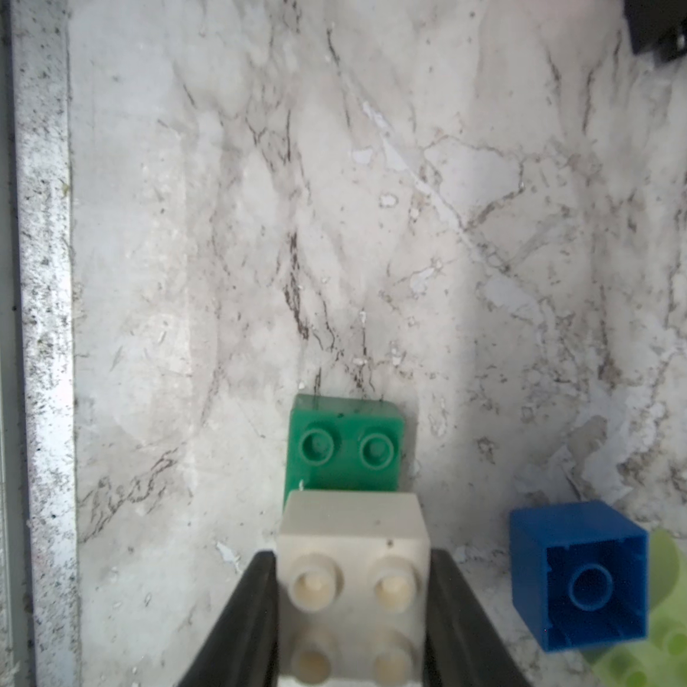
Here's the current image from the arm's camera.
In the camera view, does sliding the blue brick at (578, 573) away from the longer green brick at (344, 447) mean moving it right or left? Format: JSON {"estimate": "right"}
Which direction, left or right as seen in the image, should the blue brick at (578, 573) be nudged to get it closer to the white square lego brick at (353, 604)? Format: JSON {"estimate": "left"}
